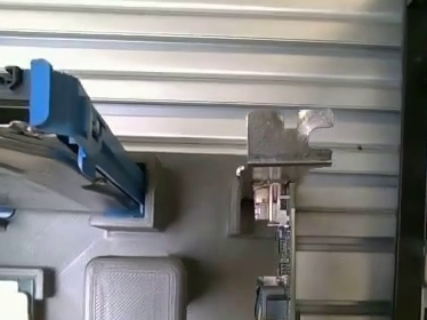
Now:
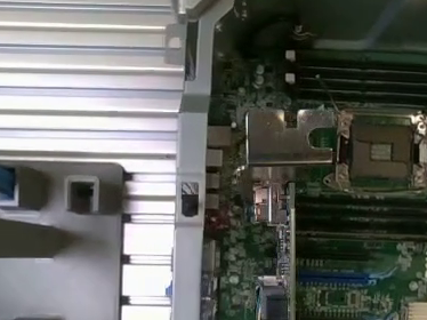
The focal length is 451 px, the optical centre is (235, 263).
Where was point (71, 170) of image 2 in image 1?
[214, 169]
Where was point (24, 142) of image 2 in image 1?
[137, 124]
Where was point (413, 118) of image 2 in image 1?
out of view
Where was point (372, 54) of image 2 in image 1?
out of view
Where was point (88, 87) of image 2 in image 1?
[237, 39]
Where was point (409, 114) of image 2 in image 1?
out of view
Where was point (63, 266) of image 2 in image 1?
out of view
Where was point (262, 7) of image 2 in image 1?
out of view
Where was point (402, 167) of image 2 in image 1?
out of view
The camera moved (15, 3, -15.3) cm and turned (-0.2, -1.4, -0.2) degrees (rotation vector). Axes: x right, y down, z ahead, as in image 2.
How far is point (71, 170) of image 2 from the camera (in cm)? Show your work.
In image 1: (214, 169)
Lens distortion: small
Corrected for the turn = (214, 169) rotated by (0.2, 1.4, 0.2) degrees = (225, 167)
Shift in x = 225 - 71 = 154 px
Pixels from centre = 225 - 235 = -10 px
Depth = (focal length * move right - pixels from centre * move ahead) / shift = (451 * 15 - (-10) * (-15.3)) / 154 = (6765 - 153) / 154 = 6612 / 154 = 42.9 cm
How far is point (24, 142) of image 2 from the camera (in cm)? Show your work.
In image 1: (137, 124)
Lens distortion: small
Corrected for the turn = (137, 124) rotated by (0.2, 1.4, 0.2) degrees = (149, 123)
Shift in x = 149 - 24 = 125 px
Pixels from centre = 149 - 235 = -86 px
Depth = (focal length * move right - pixels from centre * move ahead) / shift = (451 * 15 - (-86) * (-15.3)) / 125 = (6765 - 1315.8) / 125 = 5449.2 / 125 = 43.6 cm
